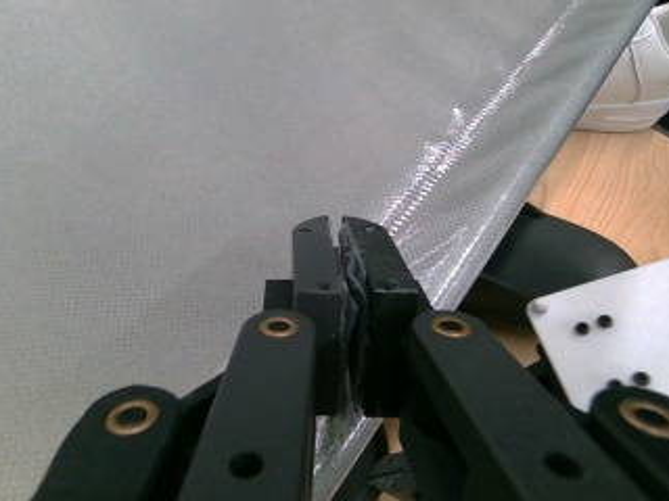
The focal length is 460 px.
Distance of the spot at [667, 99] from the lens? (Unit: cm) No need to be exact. Around 44 centimeters
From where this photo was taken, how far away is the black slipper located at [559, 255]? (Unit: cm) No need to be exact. Around 32 centimeters
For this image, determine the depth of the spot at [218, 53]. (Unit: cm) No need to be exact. Around 17 centimeters
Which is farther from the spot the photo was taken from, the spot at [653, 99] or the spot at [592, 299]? The spot at [653, 99]
